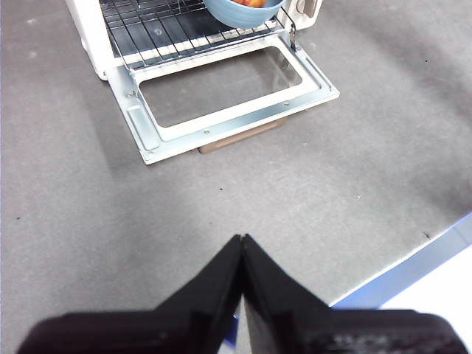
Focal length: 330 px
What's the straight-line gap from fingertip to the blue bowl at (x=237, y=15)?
approx 39.9 cm
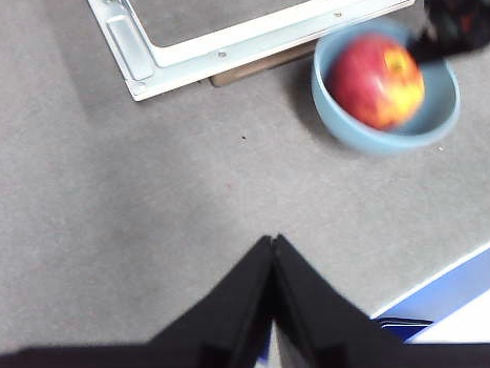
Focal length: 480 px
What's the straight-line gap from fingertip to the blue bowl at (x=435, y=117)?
approx 32.5 cm
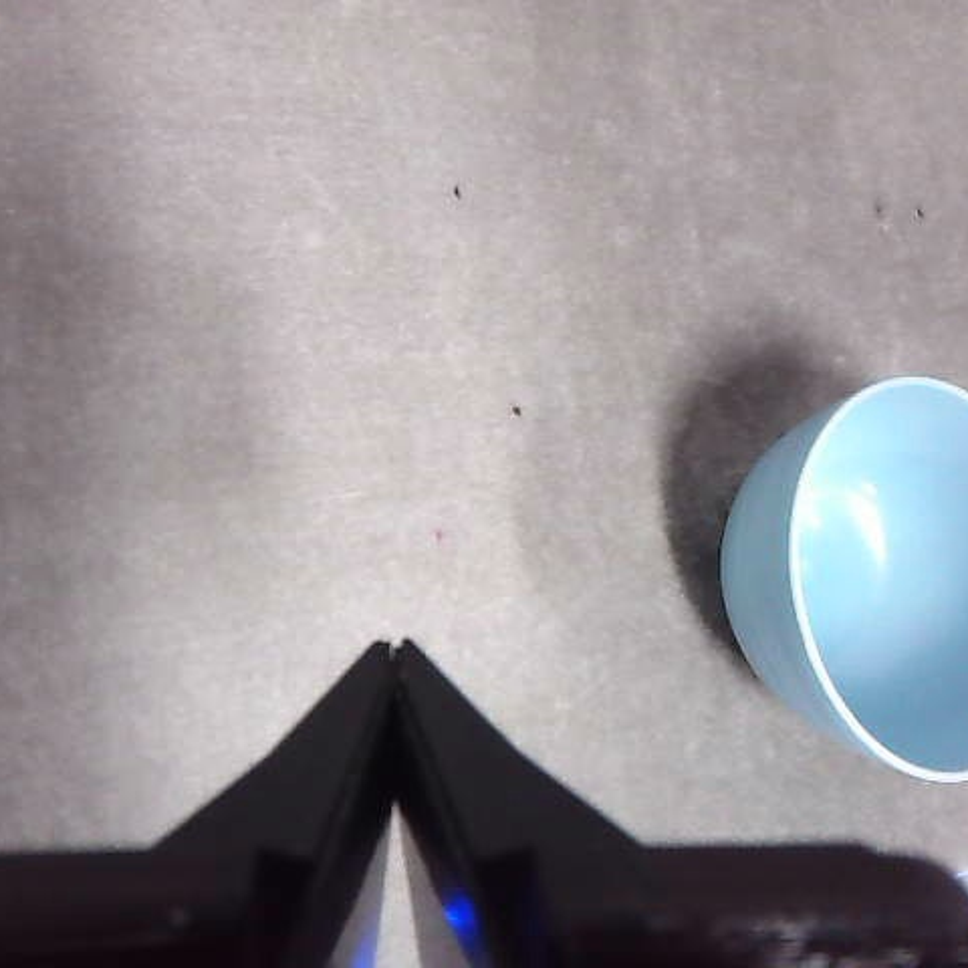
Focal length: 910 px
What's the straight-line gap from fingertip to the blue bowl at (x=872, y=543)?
approx 27.4 cm
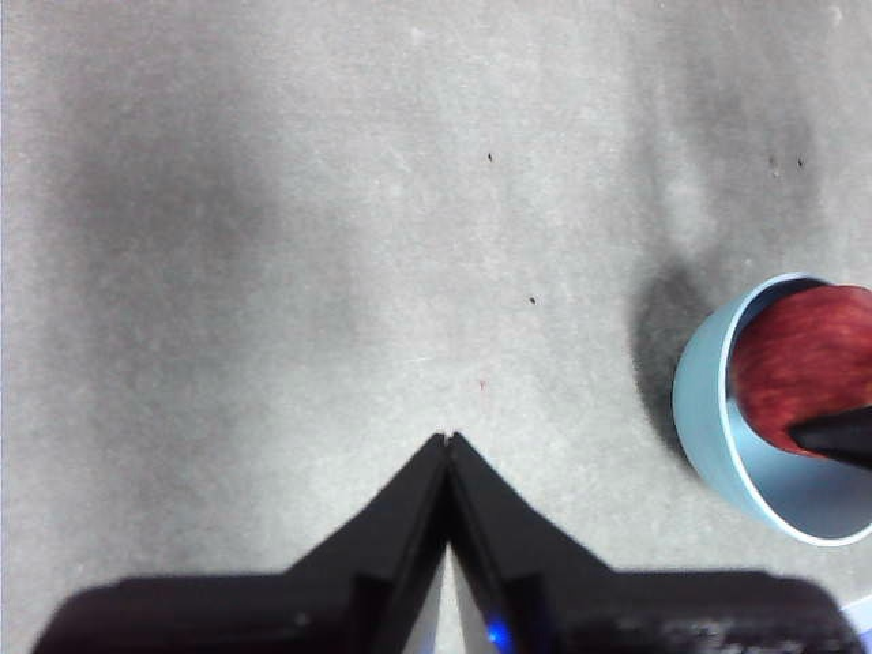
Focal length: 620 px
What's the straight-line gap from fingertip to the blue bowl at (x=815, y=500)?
approx 24.5 cm
